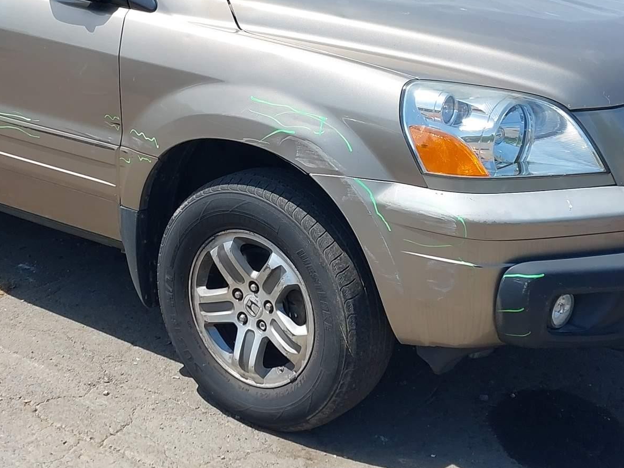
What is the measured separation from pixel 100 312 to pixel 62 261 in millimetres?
627

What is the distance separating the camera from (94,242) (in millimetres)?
4422

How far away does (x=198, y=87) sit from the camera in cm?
351

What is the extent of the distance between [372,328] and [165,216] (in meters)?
0.92

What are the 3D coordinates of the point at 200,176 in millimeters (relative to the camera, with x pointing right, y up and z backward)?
(-386, 199, -3859)

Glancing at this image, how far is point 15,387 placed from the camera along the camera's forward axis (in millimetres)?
3963

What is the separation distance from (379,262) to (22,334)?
1.77 m

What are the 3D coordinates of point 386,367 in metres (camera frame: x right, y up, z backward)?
(0.23, -0.42, -3.61)

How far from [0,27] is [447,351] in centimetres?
198

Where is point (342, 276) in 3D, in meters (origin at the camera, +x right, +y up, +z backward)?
(0.09, -0.12, -3.31)

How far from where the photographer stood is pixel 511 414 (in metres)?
3.90

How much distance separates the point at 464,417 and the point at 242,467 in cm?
82

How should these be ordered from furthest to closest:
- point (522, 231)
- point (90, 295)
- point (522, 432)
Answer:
point (90, 295) → point (522, 432) → point (522, 231)

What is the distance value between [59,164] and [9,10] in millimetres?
590

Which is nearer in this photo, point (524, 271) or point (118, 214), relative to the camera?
point (524, 271)

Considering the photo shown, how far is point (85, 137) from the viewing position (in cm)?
385

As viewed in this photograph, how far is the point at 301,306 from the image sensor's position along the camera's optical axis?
11.6ft

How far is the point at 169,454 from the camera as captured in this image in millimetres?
3582

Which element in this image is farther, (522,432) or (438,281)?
(522,432)

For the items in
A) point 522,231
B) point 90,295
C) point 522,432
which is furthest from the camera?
point 90,295

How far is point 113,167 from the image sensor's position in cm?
380

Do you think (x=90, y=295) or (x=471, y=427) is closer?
(x=471, y=427)

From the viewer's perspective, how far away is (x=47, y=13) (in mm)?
3860
